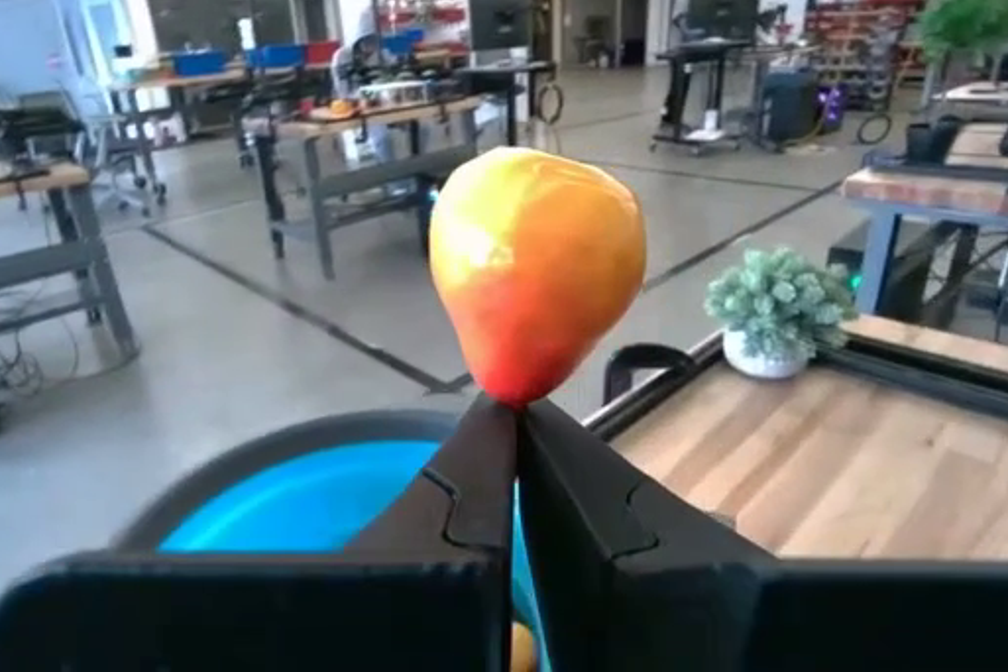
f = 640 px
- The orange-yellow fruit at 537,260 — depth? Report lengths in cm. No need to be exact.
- Approximately 9 cm.
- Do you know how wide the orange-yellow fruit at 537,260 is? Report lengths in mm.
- Approximately 33 mm.
